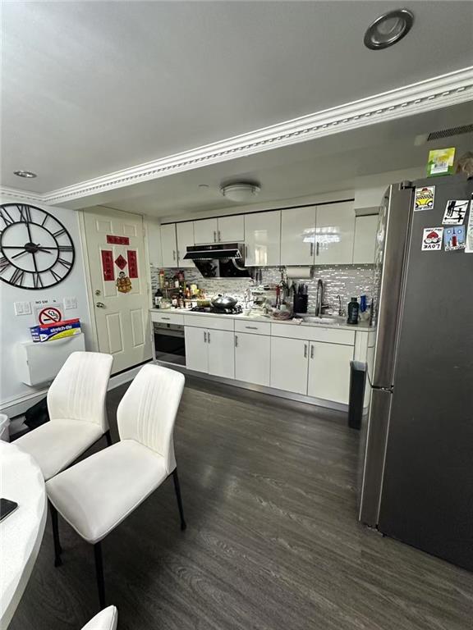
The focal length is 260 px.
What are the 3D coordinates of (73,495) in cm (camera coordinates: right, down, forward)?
(-74, 82, 117)

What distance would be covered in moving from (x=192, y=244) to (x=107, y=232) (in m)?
1.06

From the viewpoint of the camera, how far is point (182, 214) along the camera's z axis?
363cm

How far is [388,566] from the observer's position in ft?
4.26

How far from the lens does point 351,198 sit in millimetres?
2598

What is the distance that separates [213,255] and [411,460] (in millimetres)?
2687

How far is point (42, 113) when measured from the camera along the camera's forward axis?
1321mm

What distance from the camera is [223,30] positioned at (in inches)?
34.7

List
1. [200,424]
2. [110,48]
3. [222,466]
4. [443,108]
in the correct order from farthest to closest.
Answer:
[200,424] → [222,466] → [443,108] → [110,48]

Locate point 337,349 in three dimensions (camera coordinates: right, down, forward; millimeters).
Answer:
(1003, 340, 2576)

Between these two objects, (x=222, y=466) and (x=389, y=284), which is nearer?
(x=389, y=284)

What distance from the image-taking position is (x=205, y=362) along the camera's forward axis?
11.2ft

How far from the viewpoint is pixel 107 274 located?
327 centimetres

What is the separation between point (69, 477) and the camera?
1262mm

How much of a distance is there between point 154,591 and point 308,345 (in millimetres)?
2117

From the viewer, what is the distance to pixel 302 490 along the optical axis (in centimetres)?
176

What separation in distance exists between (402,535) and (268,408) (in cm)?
154

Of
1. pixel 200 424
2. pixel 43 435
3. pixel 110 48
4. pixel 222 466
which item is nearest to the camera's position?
pixel 110 48

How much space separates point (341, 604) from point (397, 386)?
3.29ft

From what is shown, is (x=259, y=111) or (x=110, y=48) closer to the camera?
(x=110, y=48)

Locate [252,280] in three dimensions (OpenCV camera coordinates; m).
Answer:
(0.22, -0.47, 3.58)

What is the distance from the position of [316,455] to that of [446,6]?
246cm

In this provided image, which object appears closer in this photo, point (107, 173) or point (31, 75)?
point (31, 75)
